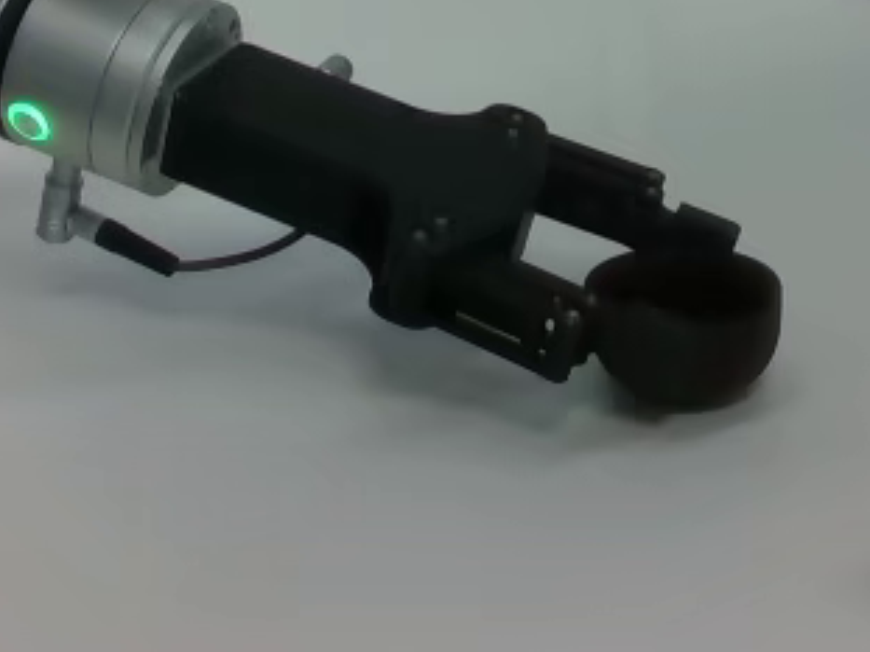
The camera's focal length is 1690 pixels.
Operator: Looking at the teacup, how wide is it? In millimeters, please.
Robot: 50 millimetres.
Operator: Guess how far the teacup is from the lens. In millimeters, please.
Robot: 434 millimetres.
